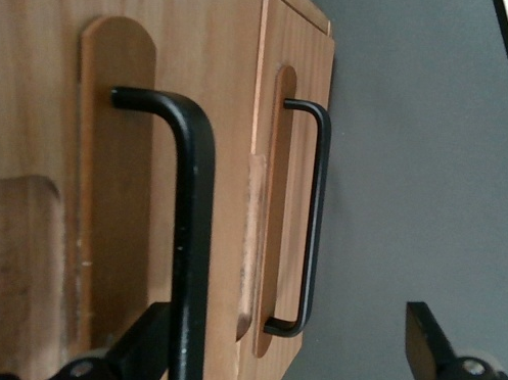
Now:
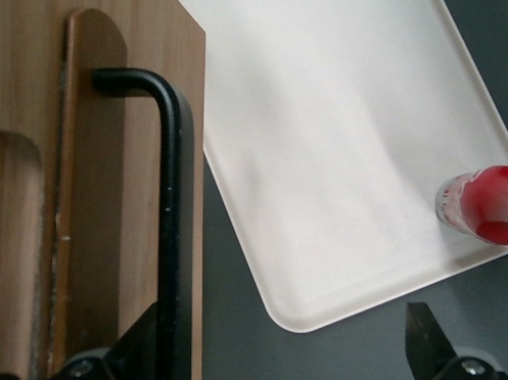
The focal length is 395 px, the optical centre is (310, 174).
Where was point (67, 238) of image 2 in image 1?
moved
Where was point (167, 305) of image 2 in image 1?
on the gripper
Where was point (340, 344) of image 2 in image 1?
out of view
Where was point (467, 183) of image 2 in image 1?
out of view
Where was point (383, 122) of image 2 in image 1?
out of view
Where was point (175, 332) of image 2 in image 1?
on the gripper
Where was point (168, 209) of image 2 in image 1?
moved
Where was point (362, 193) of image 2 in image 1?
out of view
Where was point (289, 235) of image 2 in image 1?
out of view
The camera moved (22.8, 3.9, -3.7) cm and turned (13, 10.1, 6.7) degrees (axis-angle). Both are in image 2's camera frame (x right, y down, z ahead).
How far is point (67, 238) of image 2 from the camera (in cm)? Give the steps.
Same point in image 1: it moved, so can't triangulate
Depth by eye ≈ 12.2 cm
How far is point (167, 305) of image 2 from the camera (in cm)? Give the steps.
Same point in image 1: it moves with the camera, so can't triangulate
Depth by eye ≈ 11.8 cm
